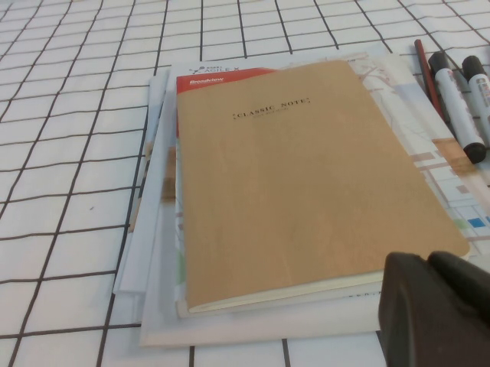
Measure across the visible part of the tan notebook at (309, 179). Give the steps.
Real span ≈ 14.0 cm
Endpoints: (182, 194), (415, 167)
Span in pixels = √((415 − 182)² + (194 − 167)²) = 235 px
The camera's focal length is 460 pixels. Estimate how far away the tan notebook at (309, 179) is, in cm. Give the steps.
Depth = focal length × real span / span in pixels = 460 × 14.0 / 235 = 27.4 cm
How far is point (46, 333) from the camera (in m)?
0.258
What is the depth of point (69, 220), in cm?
32.5
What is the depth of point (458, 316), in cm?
8.1
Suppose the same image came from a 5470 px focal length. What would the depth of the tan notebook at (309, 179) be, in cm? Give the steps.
Depth = focal length × real span / span in pixels = 5470 × 14.0 / 235 = 325.9 cm
